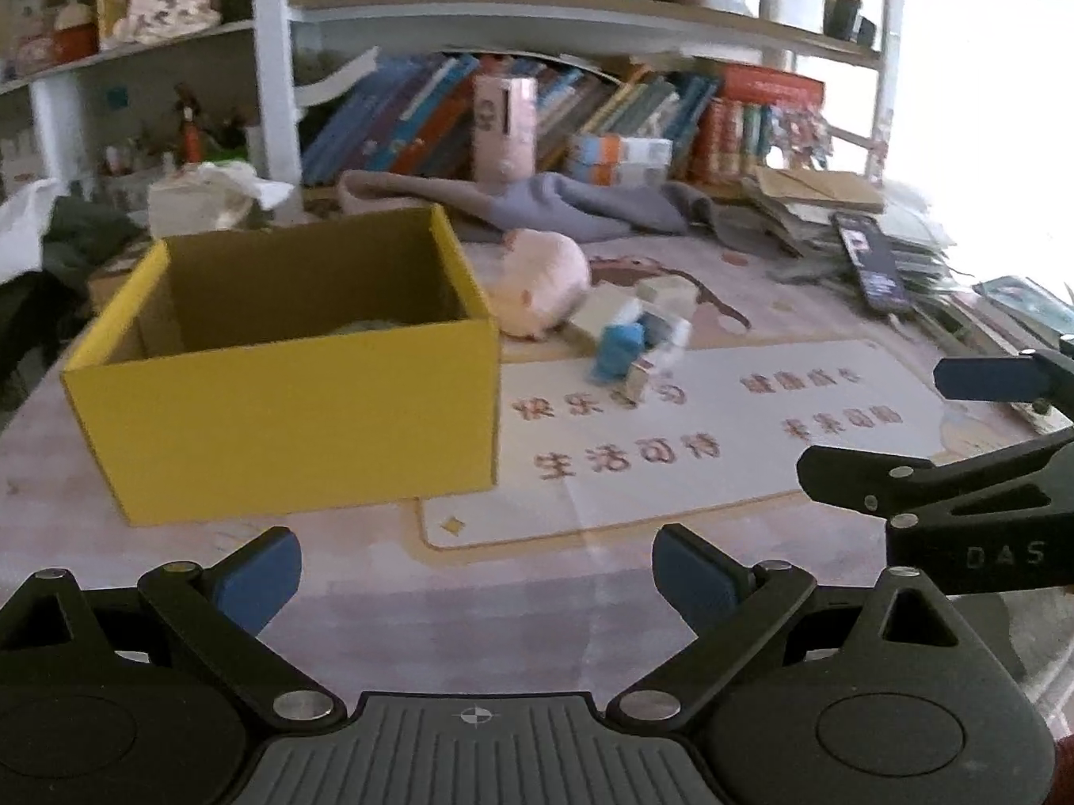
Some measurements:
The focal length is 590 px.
### What's the depth to the pink plush toy seen at (545, 280)? Tell me briefly.
That's 506 mm.

### Let me know the depth of the yellow box. Tell me briefly.
About 287 mm.

### I need the width of the pink plush toy seen at (545, 280). Tell me briefly.
Approximately 76 mm.

